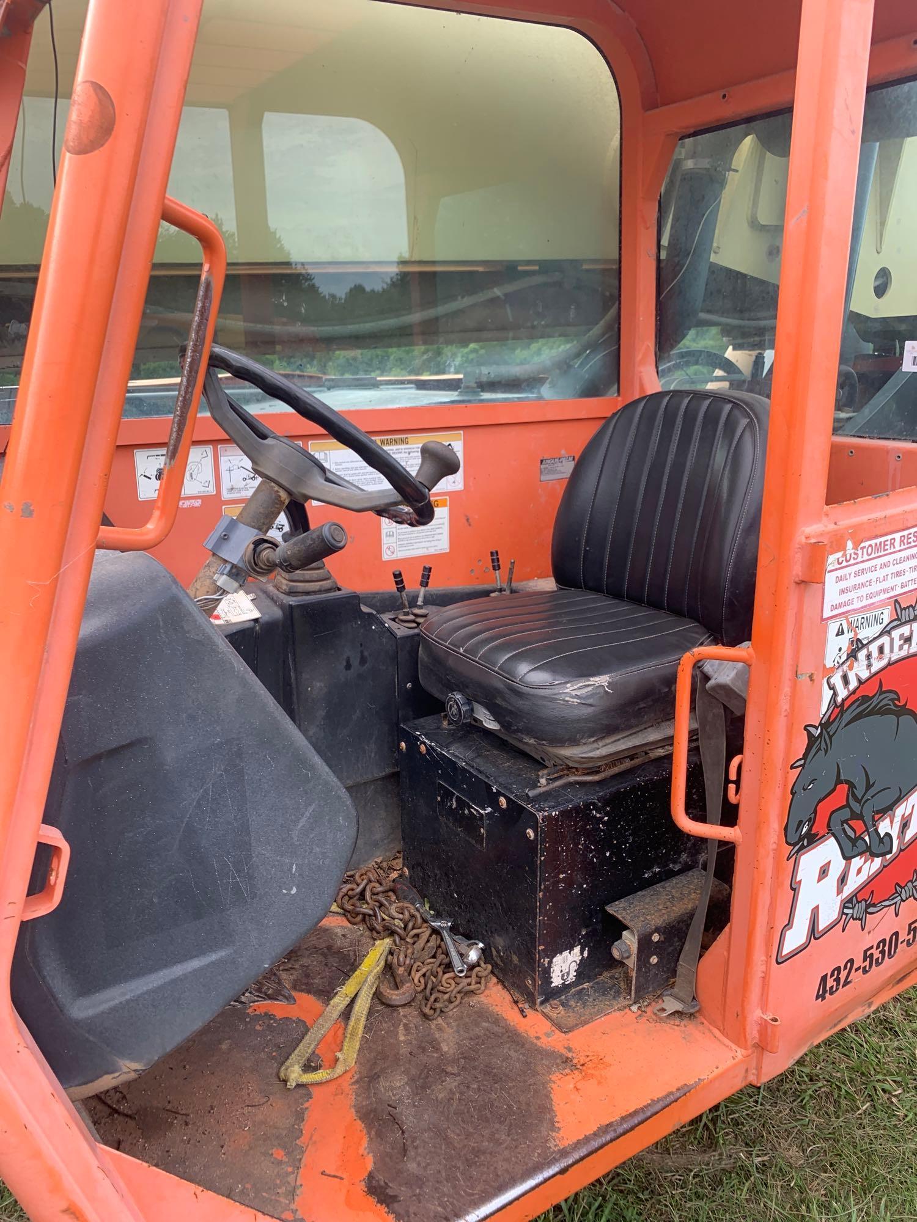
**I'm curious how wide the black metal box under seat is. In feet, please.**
1.3 ft

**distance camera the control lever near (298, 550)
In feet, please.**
6.4 ft

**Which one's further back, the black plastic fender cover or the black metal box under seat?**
the black metal box under seat

